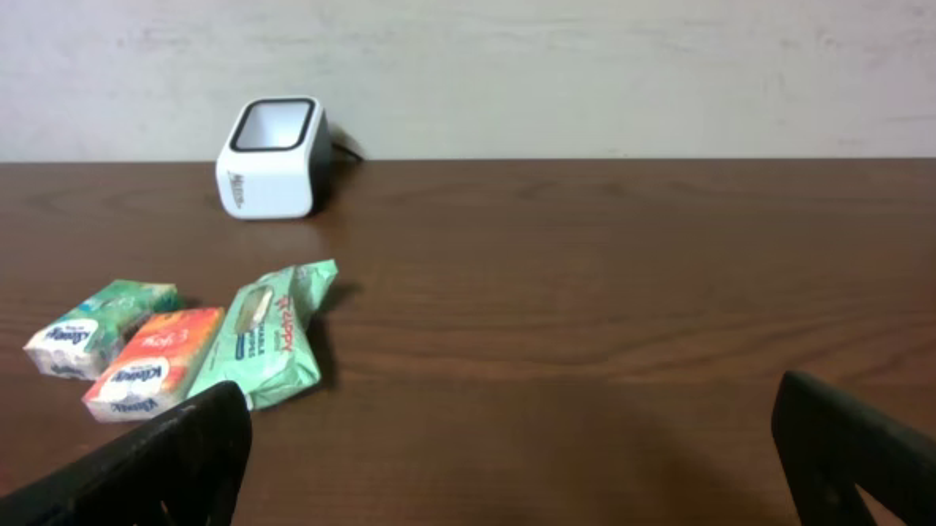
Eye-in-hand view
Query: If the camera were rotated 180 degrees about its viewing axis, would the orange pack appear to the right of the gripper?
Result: Yes.
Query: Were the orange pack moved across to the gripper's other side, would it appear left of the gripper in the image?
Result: No.
